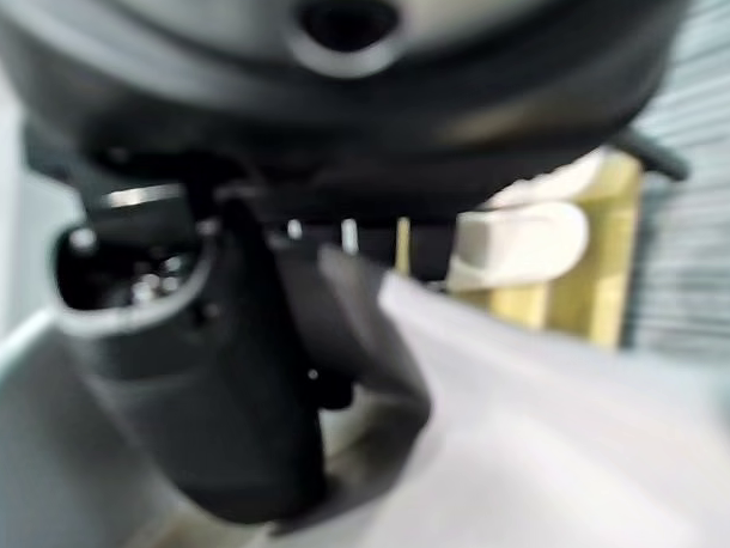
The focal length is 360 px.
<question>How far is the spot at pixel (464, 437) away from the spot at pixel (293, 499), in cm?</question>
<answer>about 4.4 cm</answer>
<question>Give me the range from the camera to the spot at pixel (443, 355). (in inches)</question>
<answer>about 3.1 in</answer>
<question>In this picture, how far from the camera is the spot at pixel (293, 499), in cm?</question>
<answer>about 8.5 cm</answer>
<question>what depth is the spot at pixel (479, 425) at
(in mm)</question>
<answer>about 78 mm</answer>
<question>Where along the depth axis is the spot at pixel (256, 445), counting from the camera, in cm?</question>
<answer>about 7.3 cm</answer>
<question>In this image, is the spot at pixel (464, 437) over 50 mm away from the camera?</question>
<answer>yep</answer>
